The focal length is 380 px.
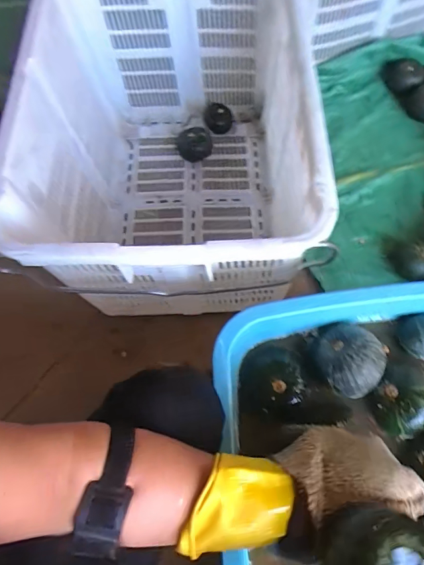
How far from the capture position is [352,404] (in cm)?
48.9

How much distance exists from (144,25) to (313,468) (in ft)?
2.876

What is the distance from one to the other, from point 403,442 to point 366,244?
1.623 feet

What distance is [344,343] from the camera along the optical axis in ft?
1.620

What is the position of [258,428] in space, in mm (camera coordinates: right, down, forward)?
(63, 197, 496)

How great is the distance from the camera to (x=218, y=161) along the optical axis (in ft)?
3.111

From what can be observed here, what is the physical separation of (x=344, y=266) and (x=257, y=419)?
17.72 inches

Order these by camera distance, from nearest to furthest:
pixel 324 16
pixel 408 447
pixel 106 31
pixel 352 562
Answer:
pixel 352 562
pixel 408 447
pixel 106 31
pixel 324 16

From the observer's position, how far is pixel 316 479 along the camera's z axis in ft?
1.054

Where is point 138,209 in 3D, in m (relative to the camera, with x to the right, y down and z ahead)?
(-0.165, -0.166, 0.899)

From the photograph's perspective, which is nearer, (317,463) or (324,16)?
(317,463)

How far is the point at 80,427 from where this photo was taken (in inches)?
12.76

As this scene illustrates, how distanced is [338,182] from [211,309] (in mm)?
458

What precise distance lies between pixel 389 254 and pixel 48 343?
75.2 cm

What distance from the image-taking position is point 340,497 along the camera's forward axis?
31.9 cm

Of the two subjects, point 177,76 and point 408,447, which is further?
point 177,76

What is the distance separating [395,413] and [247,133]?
0.781m

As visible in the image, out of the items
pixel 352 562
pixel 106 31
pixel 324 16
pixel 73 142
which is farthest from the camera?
pixel 324 16

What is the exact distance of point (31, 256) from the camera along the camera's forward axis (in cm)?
49.1

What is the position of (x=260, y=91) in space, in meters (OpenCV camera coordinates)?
(0.124, -0.468, 0.938)

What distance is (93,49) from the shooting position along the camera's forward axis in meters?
0.797

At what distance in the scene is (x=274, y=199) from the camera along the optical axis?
880 mm

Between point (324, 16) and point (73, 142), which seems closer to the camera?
point (73, 142)
